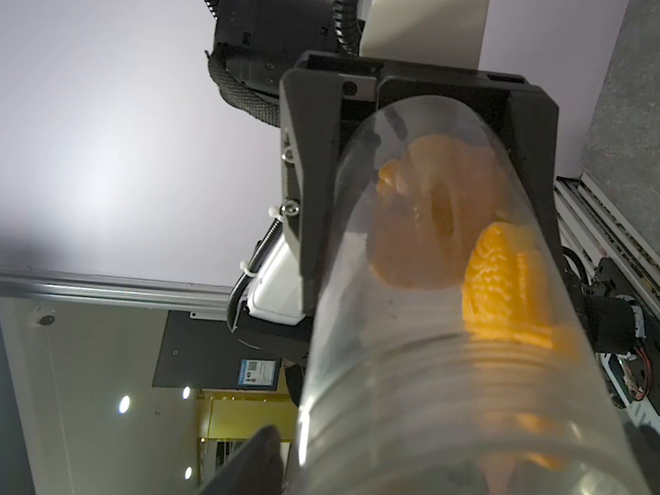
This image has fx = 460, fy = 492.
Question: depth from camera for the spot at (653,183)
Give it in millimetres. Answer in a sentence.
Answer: Measured from the camera, the spot at (653,183) is 479 mm away.

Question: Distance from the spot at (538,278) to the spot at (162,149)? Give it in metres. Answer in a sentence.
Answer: The 3D distance between the spot at (162,149) and the spot at (538,278) comes to 0.747 m.

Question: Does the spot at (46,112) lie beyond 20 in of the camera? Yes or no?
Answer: Yes.

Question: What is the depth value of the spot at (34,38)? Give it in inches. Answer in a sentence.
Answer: The range from the camera to the spot at (34,38) is 27.9 in.

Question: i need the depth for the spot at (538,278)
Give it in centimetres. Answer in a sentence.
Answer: The camera is separated from the spot at (538,278) by 9.2 cm.

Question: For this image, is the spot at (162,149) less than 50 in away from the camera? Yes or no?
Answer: Yes.

